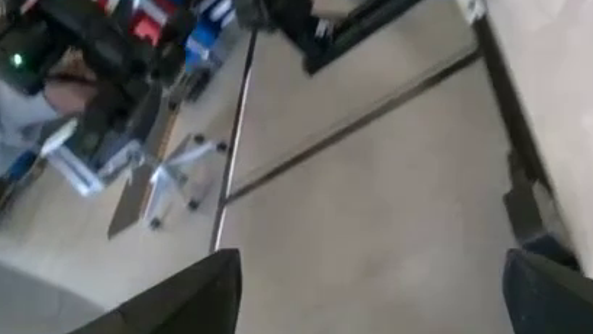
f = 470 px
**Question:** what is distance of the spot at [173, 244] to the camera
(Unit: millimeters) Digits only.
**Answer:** 2786

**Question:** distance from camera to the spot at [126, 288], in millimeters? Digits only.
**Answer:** 2915

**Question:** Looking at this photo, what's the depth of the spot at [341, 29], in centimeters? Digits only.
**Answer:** 74.0

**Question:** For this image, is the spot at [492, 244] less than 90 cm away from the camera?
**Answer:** yes

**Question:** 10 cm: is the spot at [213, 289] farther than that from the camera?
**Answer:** no

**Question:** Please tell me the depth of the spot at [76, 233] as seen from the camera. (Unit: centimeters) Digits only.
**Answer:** 394.1

